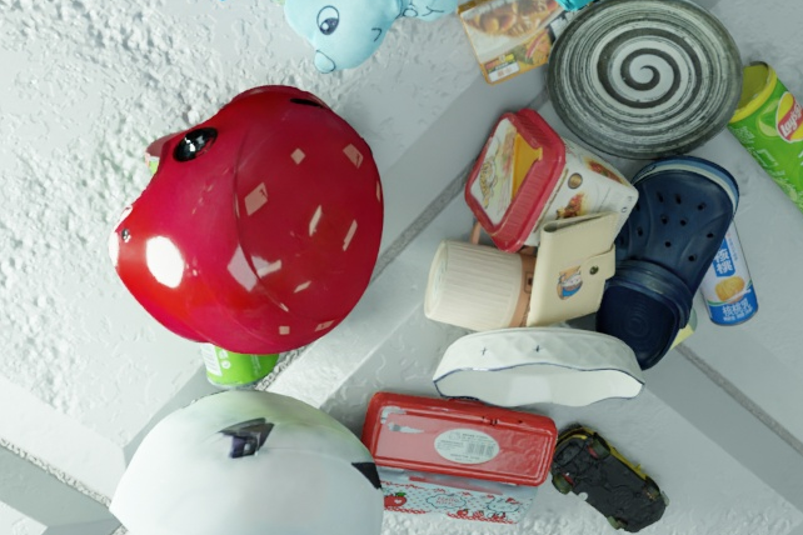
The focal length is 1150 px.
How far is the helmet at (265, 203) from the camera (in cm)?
95.7
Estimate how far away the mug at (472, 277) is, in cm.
110.4
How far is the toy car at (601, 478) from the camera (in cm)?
124.5
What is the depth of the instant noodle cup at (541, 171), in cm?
106.6
